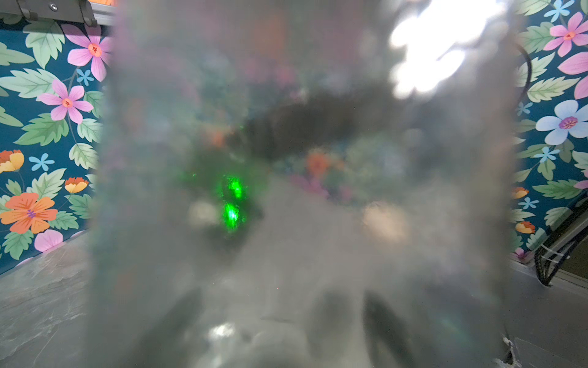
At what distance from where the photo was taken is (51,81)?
1.235 feet

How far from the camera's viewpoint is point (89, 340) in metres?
0.31

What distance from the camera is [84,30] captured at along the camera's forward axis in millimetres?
390

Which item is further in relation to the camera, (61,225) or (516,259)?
(516,259)

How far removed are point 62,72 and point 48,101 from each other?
5.6cm

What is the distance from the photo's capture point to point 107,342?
29.9 centimetres

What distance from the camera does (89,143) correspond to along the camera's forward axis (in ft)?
1.48

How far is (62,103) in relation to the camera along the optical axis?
0.40 meters

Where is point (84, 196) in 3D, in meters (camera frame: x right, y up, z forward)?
(-0.464, -0.024, 0.475)

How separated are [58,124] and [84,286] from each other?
0.30 meters

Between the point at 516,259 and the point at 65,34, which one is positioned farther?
the point at 516,259

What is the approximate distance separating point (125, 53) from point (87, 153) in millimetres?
248

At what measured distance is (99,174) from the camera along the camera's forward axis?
1.228ft

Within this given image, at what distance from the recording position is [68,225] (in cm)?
46.5

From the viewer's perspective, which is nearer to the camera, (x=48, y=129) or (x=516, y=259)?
(x=48, y=129)

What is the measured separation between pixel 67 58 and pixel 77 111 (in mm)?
91

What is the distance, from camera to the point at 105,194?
0.37m

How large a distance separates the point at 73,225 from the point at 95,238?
0.238 feet

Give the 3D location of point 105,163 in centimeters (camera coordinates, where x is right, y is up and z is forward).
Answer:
(-32.1, 3.6, 36.8)

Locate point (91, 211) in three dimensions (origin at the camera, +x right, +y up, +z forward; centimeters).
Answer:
(-46.4, -5.9, 49.4)

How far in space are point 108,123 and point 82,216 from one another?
0.27m
